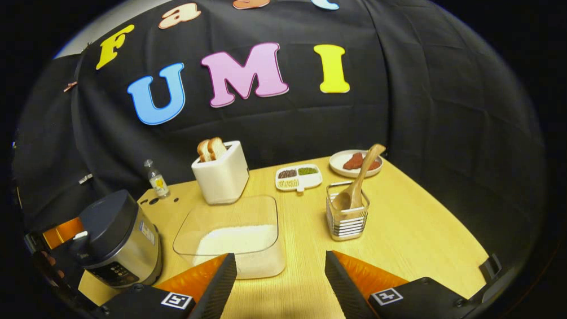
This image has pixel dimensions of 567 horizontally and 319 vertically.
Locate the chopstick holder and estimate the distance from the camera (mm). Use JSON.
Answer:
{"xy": [347, 220], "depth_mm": 325}

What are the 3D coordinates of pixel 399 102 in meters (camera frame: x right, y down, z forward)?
(0.669, -0.393, 0.843)

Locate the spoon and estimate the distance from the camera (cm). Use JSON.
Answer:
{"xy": [359, 180], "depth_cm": 34.5}

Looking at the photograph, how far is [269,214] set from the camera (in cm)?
41.2

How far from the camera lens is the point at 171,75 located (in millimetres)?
630

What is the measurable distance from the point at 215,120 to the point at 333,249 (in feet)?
2.385

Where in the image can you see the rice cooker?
(121, 245)

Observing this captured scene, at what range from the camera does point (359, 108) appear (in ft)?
2.923

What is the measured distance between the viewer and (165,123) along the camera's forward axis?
70.1cm

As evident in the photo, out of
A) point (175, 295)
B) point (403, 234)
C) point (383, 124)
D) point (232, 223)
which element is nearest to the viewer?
point (175, 295)

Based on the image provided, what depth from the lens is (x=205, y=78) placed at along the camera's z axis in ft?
2.239

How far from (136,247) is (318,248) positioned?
0.397 metres

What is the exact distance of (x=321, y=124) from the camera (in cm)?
87.6

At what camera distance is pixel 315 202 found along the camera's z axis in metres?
0.496

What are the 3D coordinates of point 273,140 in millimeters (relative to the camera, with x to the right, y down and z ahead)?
(-45, -100, 853)

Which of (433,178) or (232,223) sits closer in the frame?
(232,223)

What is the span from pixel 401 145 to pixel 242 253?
3.458 feet

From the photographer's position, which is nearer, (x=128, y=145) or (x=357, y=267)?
(x=357, y=267)

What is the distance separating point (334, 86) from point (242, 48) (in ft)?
1.608

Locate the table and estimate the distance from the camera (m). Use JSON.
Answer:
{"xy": [412, 234], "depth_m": 0.300}

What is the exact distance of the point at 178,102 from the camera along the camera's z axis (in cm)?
68.5
